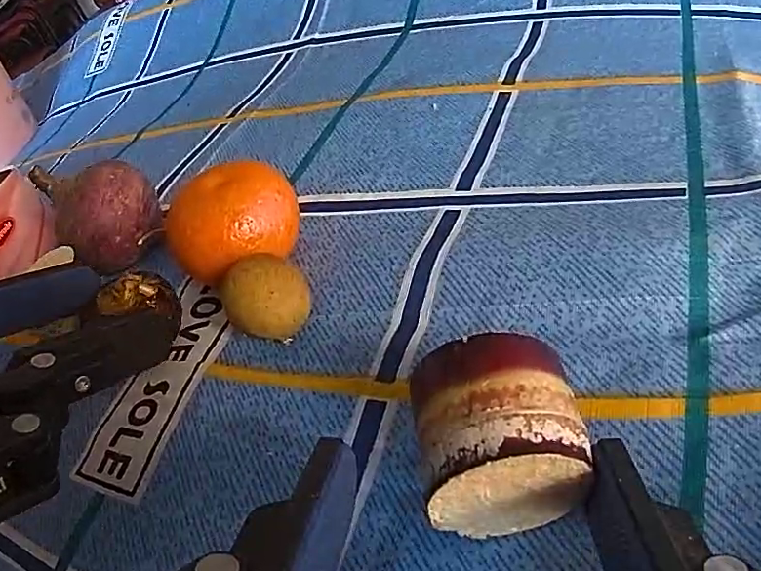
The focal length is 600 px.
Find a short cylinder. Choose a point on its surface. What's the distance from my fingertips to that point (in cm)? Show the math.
Where the fingertips would meet: pixel (470, 464), depth: about 12.9 cm
Short cylinder: pixel (503, 432), depth: about 10.3 cm
Forward = object depth - fingertip depth = 10.3 - 12.9 = -2.6 cm
Right of the fingertips: about 0.6 cm
Down from the fingertips: about -1.3 cm
Total distance = sqrt(forward^2 + right^2 + down^2) = sqrt((-2.6)^2 + 0.6^2 + (-1.3)^2) = 3.0 cm
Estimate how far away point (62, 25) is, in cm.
301.0
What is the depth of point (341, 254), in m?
0.196
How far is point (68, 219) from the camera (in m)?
0.197
